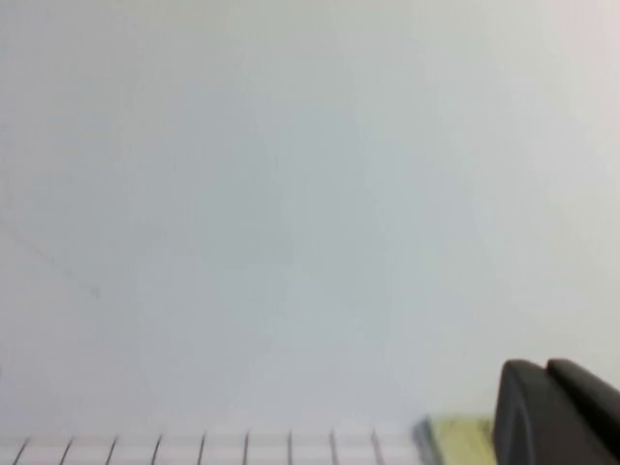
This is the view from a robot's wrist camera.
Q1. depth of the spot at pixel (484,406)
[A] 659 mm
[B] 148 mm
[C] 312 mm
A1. [A] 659 mm

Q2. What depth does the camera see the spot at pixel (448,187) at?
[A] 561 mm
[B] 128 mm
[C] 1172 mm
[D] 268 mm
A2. [A] 561 mm

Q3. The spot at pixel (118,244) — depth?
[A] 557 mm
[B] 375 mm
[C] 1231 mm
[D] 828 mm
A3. [A] 557 mm

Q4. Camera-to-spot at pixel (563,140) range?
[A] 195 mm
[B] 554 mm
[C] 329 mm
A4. [B] 554 mm

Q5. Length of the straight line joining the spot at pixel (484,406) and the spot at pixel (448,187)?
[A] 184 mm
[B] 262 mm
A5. [B] 262 mm

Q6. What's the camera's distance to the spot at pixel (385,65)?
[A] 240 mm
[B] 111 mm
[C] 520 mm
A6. [C] 520 mm

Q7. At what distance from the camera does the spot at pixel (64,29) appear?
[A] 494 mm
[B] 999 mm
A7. [A] 494 mm

